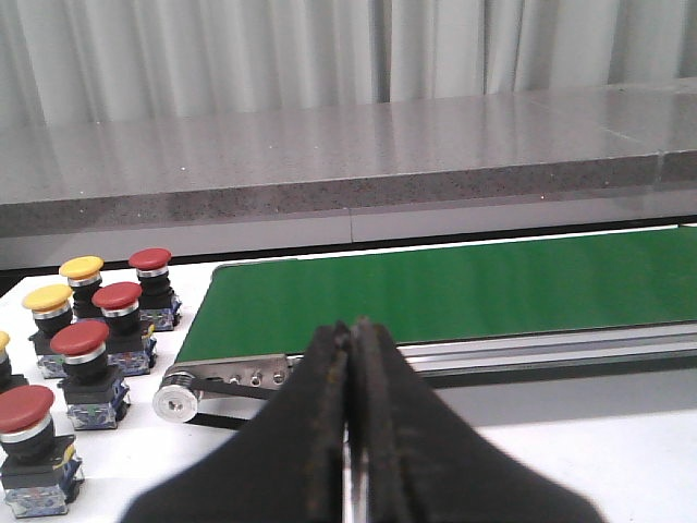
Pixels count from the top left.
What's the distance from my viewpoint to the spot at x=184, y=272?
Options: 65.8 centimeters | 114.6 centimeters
65.8 centimeters
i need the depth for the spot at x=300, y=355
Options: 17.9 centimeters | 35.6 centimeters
35.6 centimeters
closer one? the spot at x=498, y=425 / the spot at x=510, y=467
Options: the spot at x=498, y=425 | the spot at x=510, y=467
the spot at x=510, y=467
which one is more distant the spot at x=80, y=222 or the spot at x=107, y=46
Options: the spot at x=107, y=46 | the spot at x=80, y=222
the spot at x=107, y=46
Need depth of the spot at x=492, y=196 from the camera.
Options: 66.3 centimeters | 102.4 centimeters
66.3 centimeters
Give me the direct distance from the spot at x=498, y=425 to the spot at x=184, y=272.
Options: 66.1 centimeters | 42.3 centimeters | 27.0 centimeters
42.3 centimeters
